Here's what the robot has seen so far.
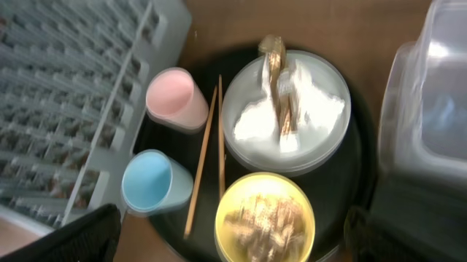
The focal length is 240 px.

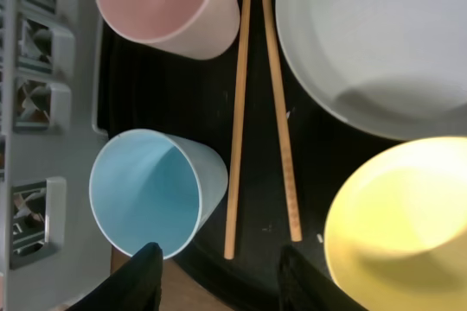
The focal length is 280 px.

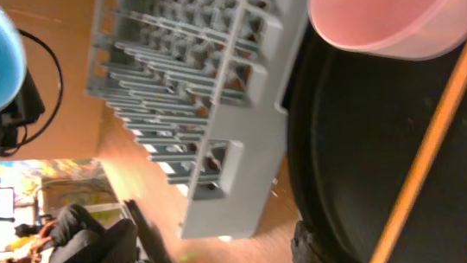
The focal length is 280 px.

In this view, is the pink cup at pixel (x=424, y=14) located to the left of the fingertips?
no

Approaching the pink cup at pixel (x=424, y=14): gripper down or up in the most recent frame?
up

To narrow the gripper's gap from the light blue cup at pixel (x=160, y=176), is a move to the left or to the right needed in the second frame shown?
left

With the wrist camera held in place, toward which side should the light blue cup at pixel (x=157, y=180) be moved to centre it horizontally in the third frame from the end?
right

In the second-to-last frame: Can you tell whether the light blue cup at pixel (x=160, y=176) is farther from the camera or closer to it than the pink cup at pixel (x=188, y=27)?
farther

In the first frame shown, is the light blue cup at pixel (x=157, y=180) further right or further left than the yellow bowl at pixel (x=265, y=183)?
left

